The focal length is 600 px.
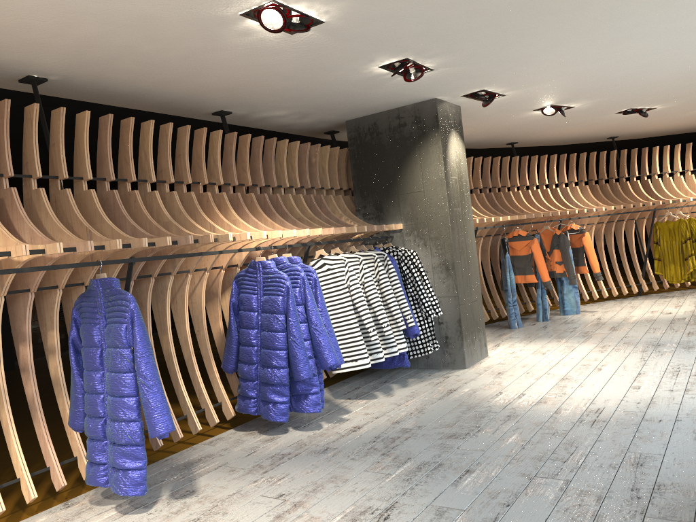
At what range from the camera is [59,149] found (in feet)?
13.4

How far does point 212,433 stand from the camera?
4.87m

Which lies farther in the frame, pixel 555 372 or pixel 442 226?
pixel 442 226

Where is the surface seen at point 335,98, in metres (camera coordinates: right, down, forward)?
(-0.12, -1.44, 5.69)

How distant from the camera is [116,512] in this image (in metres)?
3.44

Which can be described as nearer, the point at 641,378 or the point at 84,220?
the point at 84,220

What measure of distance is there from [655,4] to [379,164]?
3077 millimetres

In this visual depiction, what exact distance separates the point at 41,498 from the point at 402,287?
11.2 feet

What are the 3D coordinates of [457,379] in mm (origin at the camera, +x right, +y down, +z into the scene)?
(1042, 1224, 5719)

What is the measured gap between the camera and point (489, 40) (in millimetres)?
4498

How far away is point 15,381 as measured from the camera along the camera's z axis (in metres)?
8.69

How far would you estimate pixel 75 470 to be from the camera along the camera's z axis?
14.2 ft

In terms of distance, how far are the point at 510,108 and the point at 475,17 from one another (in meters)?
3.27

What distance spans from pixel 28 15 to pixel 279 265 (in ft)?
7.74

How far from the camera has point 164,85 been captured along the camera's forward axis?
4.70m

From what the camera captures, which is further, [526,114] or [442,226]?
[526,114]

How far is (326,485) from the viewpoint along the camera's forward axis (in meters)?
3.49

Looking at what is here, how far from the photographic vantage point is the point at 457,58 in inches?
191

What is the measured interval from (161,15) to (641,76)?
4.97 m

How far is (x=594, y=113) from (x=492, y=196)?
187cm

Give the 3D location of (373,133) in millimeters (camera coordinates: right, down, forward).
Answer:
(277, -1274, 6556)

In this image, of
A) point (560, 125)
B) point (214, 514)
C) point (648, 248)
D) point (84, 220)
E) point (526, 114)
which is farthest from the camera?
point (648, 248)

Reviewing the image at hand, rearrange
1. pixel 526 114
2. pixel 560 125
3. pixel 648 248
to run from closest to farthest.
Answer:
pixel 526 114, pixel 560 125, pixel 648 248
